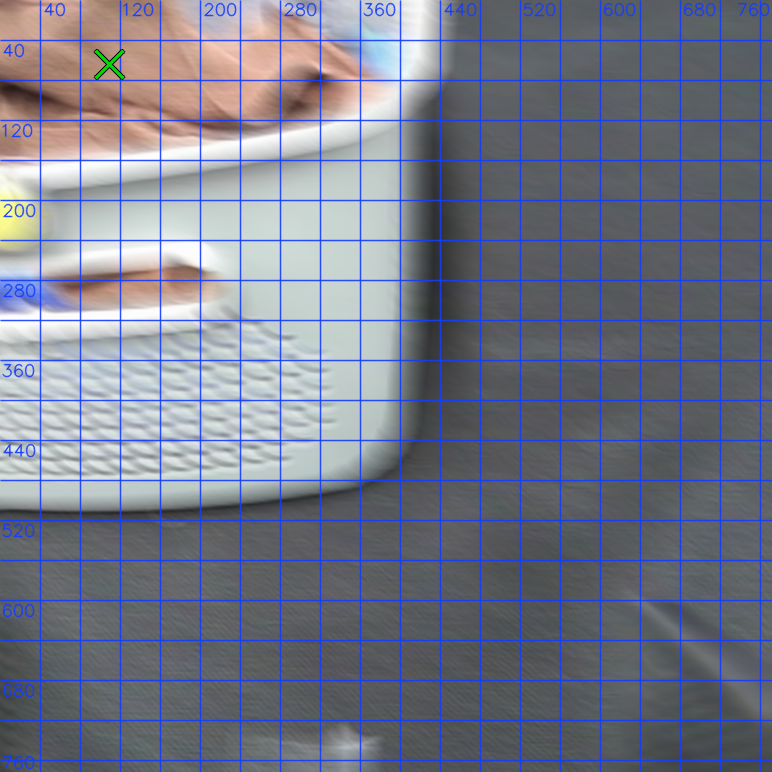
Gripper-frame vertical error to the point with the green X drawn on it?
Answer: Moving 59 mm up aligns it.
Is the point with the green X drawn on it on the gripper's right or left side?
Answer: left
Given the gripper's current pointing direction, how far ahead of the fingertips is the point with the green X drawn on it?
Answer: 382 mm or so.
